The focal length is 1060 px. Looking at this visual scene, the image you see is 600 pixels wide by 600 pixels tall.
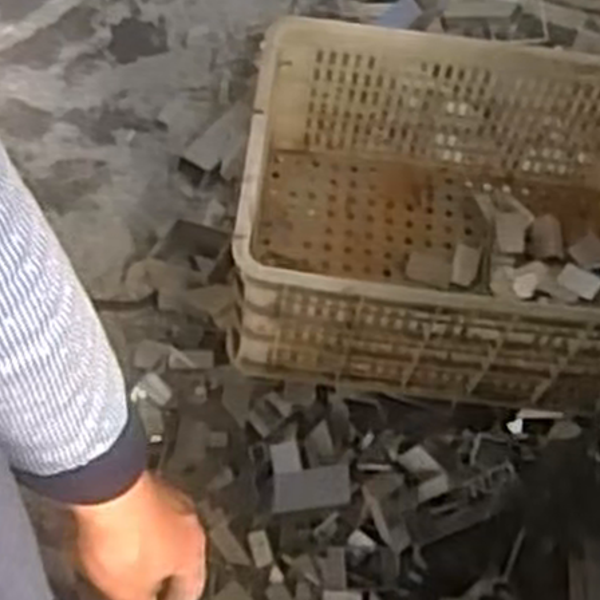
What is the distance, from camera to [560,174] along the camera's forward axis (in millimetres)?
1368

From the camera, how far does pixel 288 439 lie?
4.643ft

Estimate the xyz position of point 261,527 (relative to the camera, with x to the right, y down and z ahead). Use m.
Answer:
(-0.047, 0.281, 1.384)

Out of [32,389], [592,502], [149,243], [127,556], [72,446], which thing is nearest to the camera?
[32,389]

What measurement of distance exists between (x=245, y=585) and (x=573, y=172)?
66.2cm

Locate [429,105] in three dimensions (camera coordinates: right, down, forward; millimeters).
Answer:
(158, -238, 1278)

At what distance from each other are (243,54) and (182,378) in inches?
24.47

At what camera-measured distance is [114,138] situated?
67.93 inches

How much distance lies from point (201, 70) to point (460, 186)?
0.633m

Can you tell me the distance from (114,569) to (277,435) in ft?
2.604

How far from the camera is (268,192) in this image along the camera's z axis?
1349 millimetres

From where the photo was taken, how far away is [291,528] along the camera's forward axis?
1372 millimetres

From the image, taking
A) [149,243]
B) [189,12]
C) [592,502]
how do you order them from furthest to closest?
1. [189,12]
2. [149,243]
3. [592,502]

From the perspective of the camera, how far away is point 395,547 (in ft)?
4.255

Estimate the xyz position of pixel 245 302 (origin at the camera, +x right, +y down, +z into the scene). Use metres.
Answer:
(-0.056, 0.001, 1.122)

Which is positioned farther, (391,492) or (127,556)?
(391,492)

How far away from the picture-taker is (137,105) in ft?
5.763

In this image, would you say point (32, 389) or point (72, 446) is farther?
point (72, 446)

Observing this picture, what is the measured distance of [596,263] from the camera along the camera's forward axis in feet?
4.257

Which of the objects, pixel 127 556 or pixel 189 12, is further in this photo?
pixel 189 12

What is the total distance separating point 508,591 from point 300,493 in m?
0.269

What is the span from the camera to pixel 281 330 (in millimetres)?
1160

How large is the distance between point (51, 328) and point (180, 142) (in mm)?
1277
